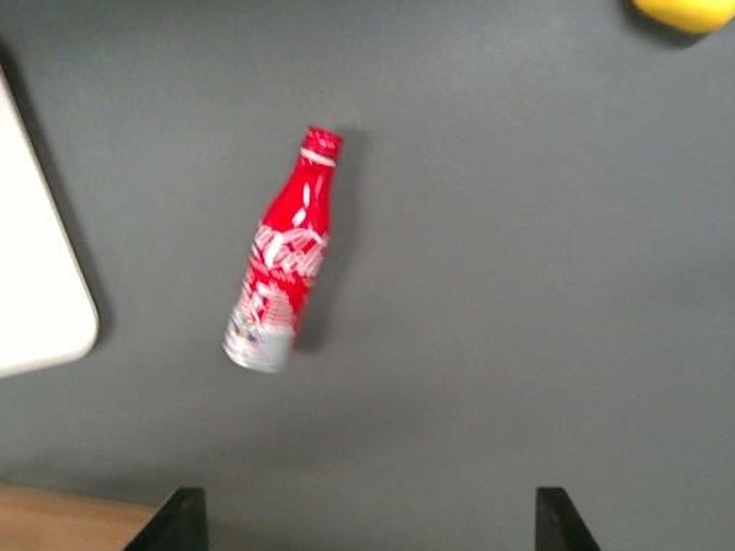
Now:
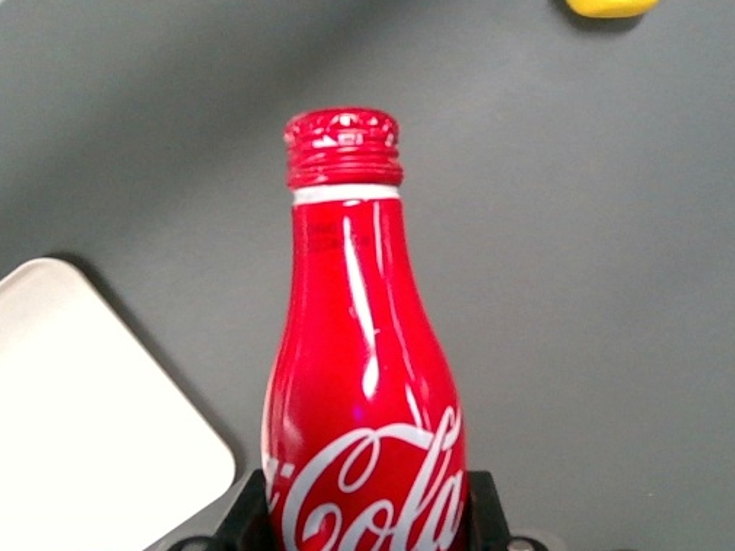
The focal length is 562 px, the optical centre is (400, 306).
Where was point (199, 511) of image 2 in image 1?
[44, 362]
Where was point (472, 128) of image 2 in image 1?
[476, 81]
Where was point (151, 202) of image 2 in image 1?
[103, 14]
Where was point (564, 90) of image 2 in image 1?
[587, 82]
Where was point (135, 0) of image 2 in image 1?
out of view
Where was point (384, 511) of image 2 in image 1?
moved
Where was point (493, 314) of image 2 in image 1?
[419, 285]
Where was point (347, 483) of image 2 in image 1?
moved
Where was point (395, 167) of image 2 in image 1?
moved
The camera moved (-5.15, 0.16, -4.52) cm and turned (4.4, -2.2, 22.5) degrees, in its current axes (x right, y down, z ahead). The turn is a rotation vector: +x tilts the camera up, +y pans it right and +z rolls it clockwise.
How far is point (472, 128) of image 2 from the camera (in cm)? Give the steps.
In image 1: (476, 81)
Lens distortion: small
With the camera's turn undone = (476, 81) rotated by (-4.4, 2.2, -22.5) degrees = (414, 113)
Parallax in x = 414 - 472 = -58 px
Pixels from centre = 414 - 400 = 14 px
Depth = (focal length * move right - pixels from centre * move ahead) / parallax = (562 * (-5.15) - 14 * (-4.52)) / (-58) = (-2894.3 - (-63.28)) / (-58) = -2831.02 / (-58) = 48.8 cm
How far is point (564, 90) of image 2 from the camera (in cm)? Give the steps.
In image 1: (587, 82)
Lens distortion: small
With the camera's turn undone = (587, 82) rotated by (-4.4, 2.2, -22.5) degrees = (514, 71)
Parallax in x = 514 - 564 = -50 px
Pixels from centre = 514 - 400 = 114 px
Depth = (focal length * move right - pixels from centre * move ahead) / parallax = (562 * (-5.15) - 114 * (-4.52)) / (-50) = (-2894.3 - (-515.28)) / (-50) = -2379.02 / (-50) = 47.6 cm
